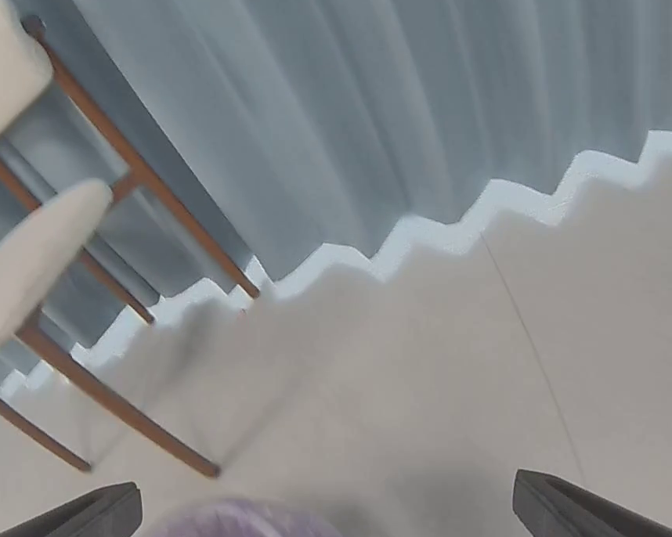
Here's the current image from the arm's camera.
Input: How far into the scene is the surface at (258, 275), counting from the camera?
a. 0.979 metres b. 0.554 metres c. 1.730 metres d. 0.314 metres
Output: a
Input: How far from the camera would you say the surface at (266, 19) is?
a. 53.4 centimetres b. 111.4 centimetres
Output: a
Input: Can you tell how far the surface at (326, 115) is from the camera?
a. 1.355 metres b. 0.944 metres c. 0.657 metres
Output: c
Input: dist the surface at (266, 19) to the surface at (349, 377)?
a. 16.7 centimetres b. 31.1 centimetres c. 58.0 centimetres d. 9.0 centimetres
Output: c
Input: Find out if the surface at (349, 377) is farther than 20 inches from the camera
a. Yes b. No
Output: a
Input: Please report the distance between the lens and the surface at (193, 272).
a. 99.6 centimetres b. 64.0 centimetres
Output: a
